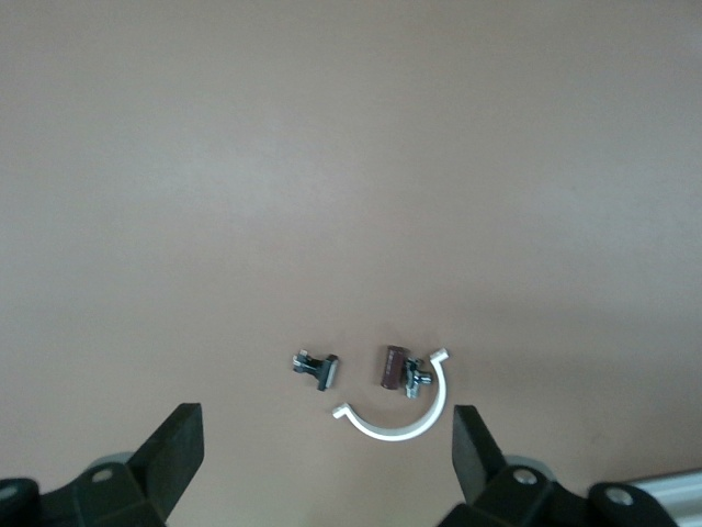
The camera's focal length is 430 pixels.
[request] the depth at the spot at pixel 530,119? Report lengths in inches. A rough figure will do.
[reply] Its depth is about 24 in.
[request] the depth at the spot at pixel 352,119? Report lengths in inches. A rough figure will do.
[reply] Its depth is about 25 in.
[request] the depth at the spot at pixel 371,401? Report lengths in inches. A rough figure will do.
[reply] Its depth is about 26 in.
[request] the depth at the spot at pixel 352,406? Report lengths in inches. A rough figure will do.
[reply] Its depth is about 26 in.
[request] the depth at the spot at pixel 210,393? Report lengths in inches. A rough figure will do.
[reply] Its depth is about 27 in.
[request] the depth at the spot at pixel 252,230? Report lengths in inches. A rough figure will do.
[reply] Its depth is about 26 in.
